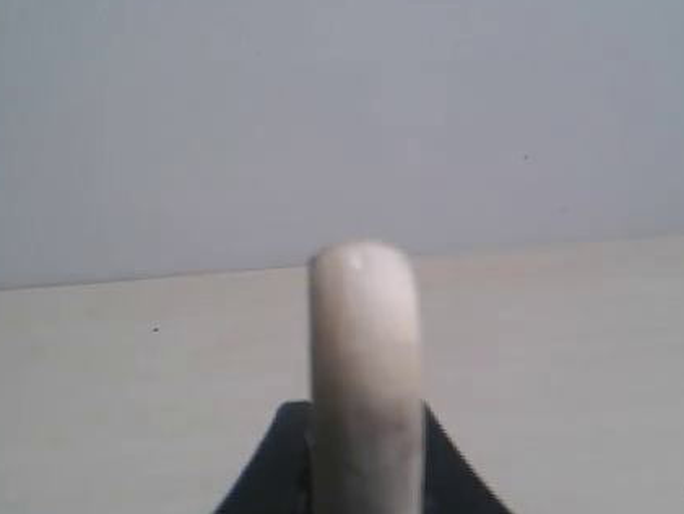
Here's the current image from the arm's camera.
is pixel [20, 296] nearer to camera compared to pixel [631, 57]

no

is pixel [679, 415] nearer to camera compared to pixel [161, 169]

yes

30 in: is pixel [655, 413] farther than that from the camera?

no

